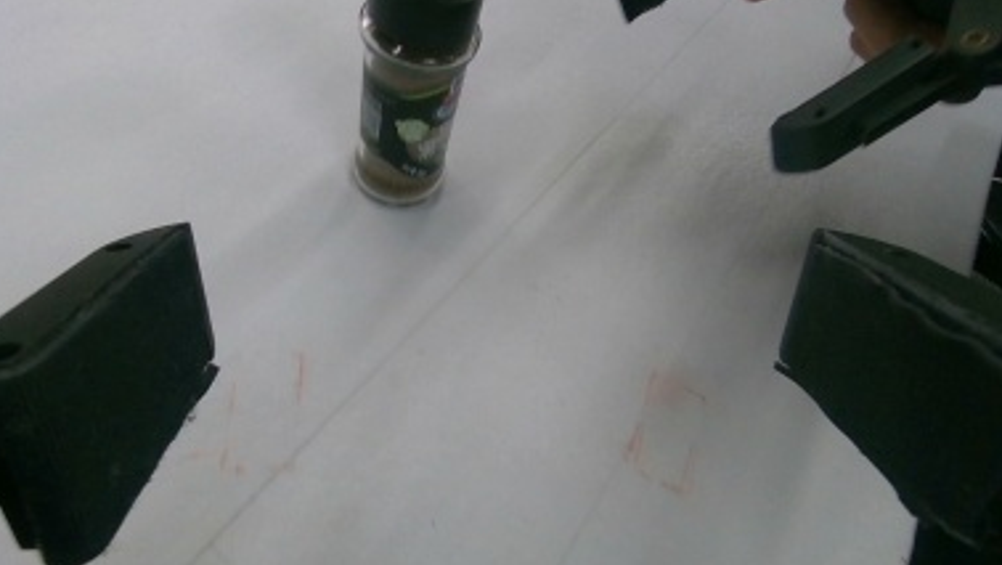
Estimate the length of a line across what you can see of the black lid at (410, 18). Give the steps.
Physical size ≈ 3.3 cm
Edges: (372, 18), (475, 18)
Apparent size = 475 − 372 = 103 px
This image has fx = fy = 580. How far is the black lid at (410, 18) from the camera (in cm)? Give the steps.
Depth = focal length × physical size / apparent size = 580 × 3.3 / 103 = 18.6 cm
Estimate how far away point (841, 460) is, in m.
0.235
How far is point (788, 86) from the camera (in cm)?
36.2
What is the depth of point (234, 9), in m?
0.298
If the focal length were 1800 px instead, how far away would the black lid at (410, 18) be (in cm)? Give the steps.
Depth = focal length × physical size / apparent size = 1800 × 3.3 / 103 = 57.7 cm
